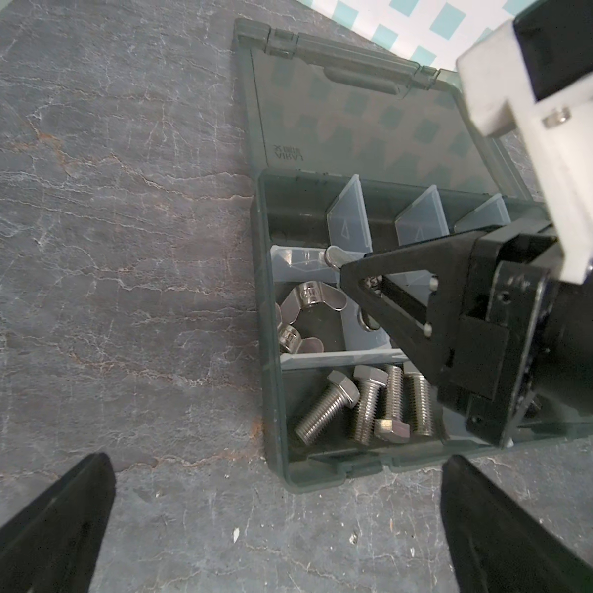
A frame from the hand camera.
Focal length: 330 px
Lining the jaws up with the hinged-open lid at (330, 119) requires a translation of 65 mm to the right and 78 mm up.
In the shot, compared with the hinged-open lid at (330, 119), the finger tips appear lower.
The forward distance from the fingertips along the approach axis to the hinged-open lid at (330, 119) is 319 mm.
